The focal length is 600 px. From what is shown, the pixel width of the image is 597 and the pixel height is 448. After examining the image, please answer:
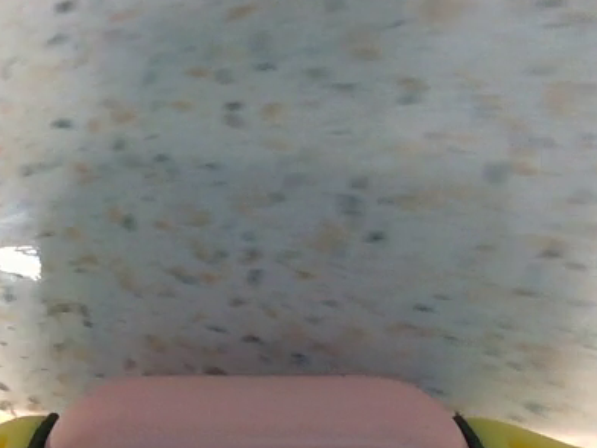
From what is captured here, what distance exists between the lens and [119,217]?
0.087 meters

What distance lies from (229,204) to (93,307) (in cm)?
2.8

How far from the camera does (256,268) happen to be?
0.297 ft

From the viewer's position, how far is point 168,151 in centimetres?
8.4

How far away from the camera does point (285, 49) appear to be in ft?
0.260

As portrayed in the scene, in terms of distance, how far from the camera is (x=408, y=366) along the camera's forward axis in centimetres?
9.7

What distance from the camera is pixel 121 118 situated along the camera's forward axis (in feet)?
0.269

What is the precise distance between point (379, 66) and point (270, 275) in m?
0.034

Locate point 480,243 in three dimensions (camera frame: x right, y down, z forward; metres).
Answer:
(0.026, 0.003, 0.090)

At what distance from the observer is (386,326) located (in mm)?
94

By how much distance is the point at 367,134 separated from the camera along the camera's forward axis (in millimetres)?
84

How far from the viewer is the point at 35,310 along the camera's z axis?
0.302ft

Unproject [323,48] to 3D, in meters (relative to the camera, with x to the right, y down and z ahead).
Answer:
(0.003, -0.023, 0.079)

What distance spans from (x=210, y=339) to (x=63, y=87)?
4.4 cm

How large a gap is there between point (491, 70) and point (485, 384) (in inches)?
1.95

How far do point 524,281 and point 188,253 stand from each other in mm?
51

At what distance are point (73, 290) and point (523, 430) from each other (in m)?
0.069

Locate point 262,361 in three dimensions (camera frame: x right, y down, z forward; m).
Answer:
(-0.006, 0.022, 0.096)
